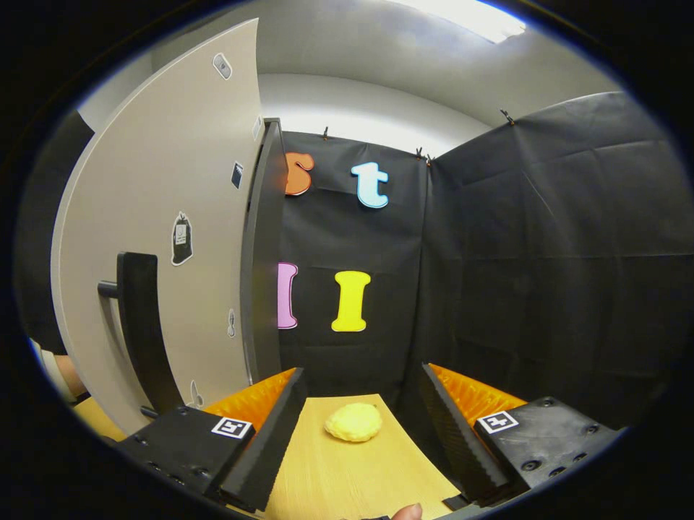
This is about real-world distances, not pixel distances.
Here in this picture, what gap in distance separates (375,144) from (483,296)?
0.89 m

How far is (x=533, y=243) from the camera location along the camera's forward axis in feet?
1.61

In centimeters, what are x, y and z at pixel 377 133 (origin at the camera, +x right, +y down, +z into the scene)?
(15.0, -74.4, 103.7)

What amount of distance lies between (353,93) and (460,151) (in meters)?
0.82

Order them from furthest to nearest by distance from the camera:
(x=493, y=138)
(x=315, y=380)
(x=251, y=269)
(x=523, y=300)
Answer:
(x=315, y=380) → (x=493, y=138) → (x=523, y=300) → (x=251, y=269)

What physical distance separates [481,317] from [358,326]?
49.2 centimetres

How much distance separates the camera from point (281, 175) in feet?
1.80

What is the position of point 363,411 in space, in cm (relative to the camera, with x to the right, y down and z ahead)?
(4.0, 48.8, 53.1)

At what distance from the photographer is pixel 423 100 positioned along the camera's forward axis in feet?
3.92

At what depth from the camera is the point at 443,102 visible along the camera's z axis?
1.27 meters

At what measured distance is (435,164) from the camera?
3.110 feet

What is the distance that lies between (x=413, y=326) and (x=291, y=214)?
748 millimetres

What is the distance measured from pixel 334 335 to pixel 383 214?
612 millimetres

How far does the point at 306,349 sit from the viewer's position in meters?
0.88

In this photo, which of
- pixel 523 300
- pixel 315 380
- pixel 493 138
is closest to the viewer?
pixel 523 300

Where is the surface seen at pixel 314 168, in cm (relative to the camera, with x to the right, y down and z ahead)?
(-13.8, -43.6, 90.3)

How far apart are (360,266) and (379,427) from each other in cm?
67.4

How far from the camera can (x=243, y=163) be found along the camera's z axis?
11.83 inches

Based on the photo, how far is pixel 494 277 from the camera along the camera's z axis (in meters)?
0.62

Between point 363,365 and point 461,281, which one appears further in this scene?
point 363,365

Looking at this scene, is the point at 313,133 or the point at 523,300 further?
the point at 313,133

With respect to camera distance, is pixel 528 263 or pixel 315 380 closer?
pixel 528 263

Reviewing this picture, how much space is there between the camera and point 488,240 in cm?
65.6
